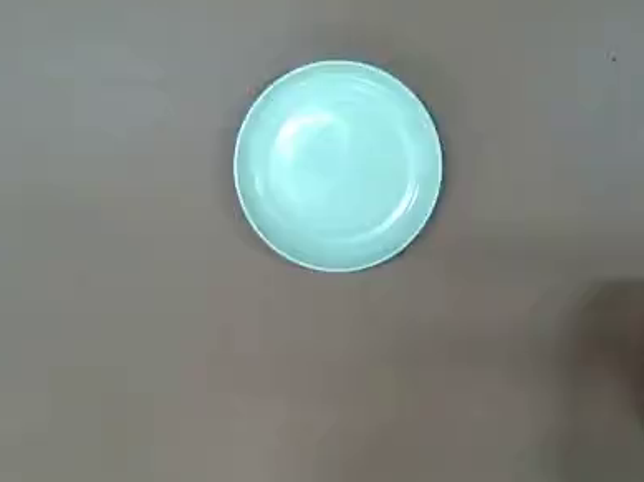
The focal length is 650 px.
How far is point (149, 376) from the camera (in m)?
0.687
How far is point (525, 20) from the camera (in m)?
0.609
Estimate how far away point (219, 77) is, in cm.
62.2
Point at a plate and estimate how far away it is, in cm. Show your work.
Location: (336, 163)
Edge pixels: (337, 62), (337, 270)
Apparent span = 270 - 62 = 208 px
Real span ≈ 19.9 cm
Distance from the camera = focal length * real span / apparent span = 650 * 19.9 / 208 = 62.2 cm
